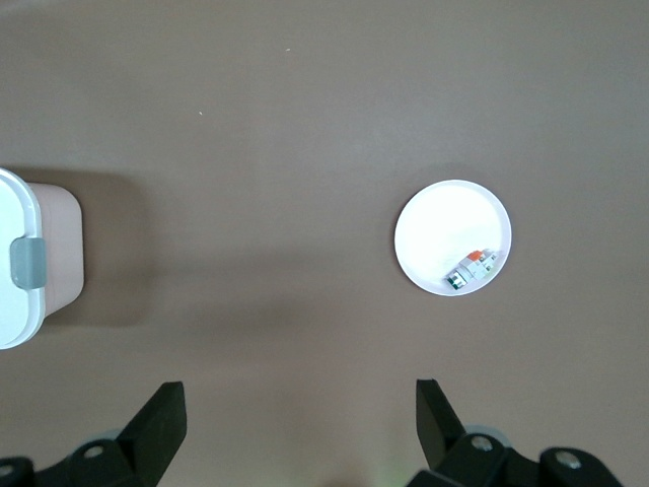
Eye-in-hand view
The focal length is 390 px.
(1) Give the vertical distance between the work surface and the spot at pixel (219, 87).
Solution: 0.0 cm
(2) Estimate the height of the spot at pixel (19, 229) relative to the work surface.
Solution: 15.5 cm
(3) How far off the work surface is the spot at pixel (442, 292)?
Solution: 1.6 cm
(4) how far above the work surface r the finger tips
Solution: 48.0 cm
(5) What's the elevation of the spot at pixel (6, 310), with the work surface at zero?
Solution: 15.5 cm
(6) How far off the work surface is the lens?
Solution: 63.3 cm
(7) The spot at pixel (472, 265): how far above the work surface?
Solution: 3.6 cm
